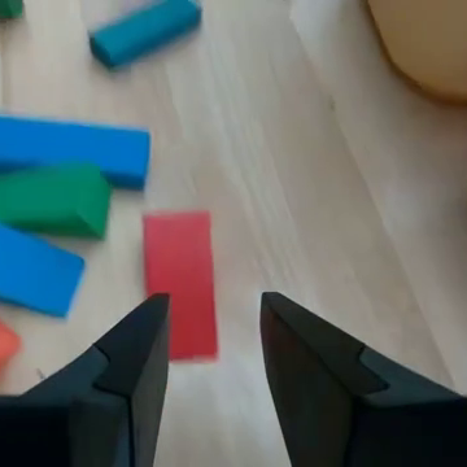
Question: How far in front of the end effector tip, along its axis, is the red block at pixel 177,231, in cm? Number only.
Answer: 8

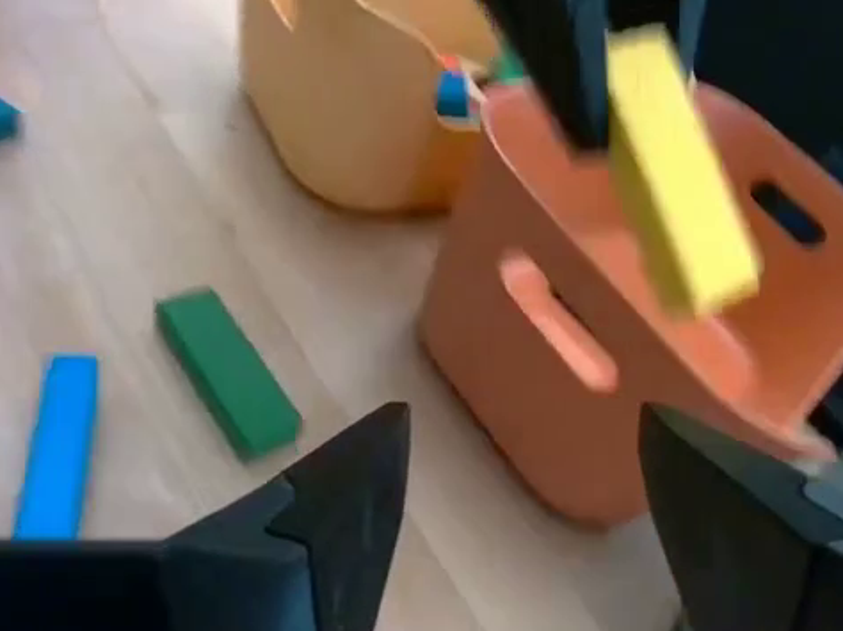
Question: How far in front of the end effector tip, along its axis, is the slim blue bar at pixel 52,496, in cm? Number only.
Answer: 4

